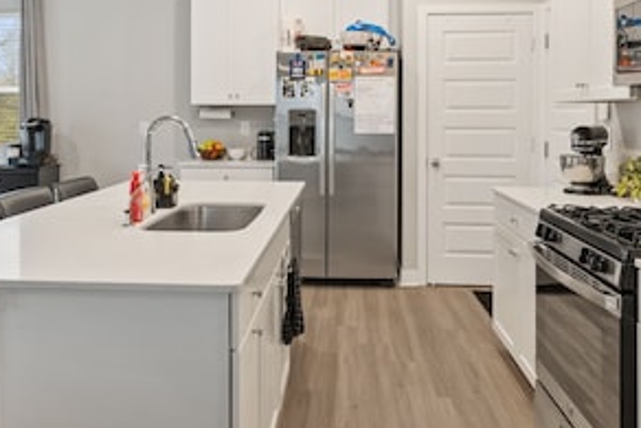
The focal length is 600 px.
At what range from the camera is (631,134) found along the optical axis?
3.11m

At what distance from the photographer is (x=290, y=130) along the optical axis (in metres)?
4.53

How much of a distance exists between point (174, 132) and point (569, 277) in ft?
12.8

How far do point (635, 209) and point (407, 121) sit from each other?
233cm

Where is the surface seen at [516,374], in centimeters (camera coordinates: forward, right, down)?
(316, 94, 74)

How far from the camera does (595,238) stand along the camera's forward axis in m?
1.93

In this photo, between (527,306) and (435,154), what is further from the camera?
(435,154)

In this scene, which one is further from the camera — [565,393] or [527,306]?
[527,306]

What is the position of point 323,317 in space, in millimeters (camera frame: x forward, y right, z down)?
(3947, 10, 614)

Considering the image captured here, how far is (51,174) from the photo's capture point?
5.07 metres

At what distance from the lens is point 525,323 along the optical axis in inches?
112

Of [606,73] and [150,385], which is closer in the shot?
[150,385]

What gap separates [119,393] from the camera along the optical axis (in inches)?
58.7

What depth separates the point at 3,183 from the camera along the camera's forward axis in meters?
4.90

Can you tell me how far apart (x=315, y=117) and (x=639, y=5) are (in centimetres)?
260

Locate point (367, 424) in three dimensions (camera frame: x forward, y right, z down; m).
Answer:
(2.65, 0.18, 0.83)

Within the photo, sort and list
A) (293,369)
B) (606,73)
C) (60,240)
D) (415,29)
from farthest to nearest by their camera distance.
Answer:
(415,29) > (293,369) > (606,73) > (60,240)

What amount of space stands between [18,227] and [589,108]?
3.38 meters

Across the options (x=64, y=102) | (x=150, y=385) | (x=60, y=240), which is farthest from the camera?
(x=64, y=102)

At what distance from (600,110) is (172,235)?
109 inches

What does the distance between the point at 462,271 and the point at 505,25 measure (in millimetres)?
1842

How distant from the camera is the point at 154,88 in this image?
5.23 metres

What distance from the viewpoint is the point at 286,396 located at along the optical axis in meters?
2.85
